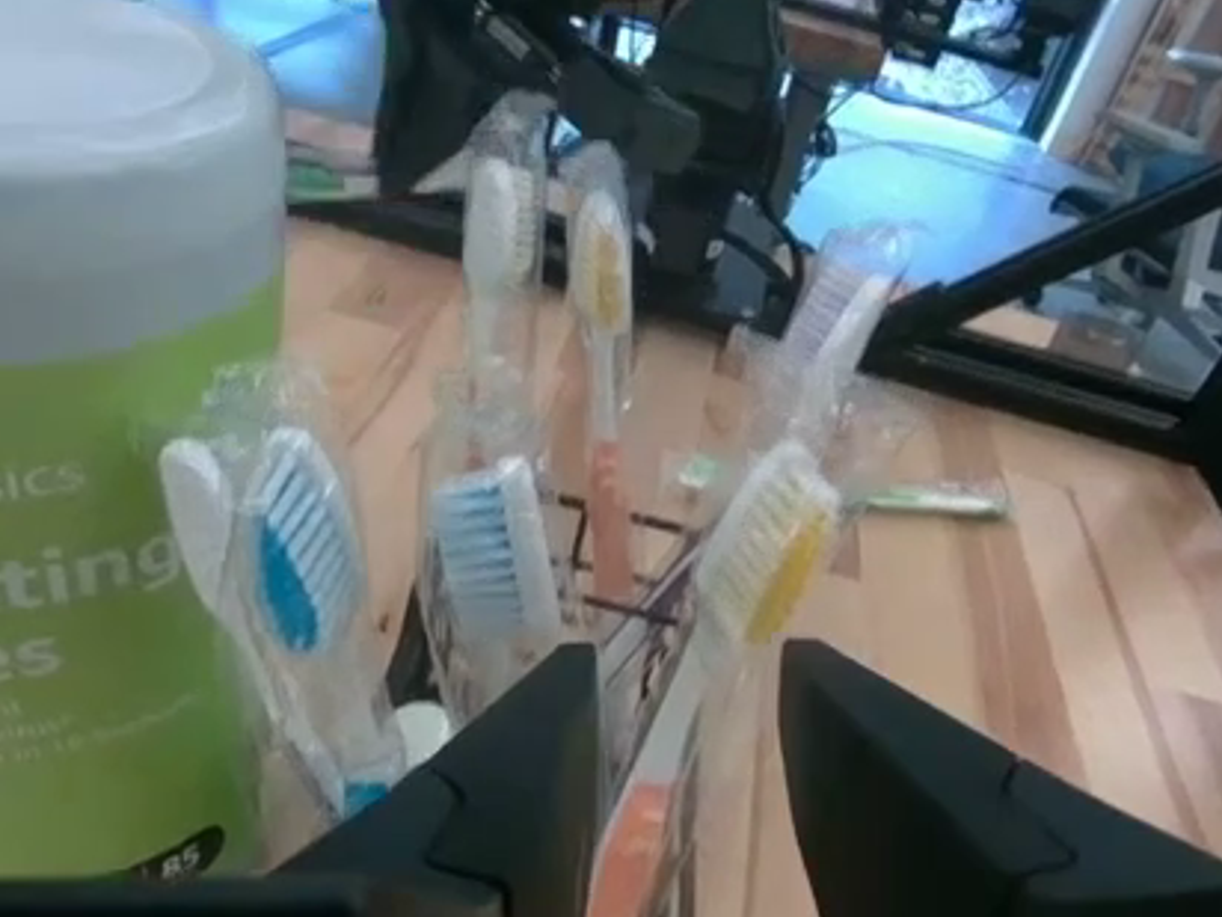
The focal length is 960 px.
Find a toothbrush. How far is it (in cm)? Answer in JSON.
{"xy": [766, 547], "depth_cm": 14.1}
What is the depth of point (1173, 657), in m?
0.448
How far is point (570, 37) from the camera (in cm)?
33.2
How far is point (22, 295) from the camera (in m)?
0.135
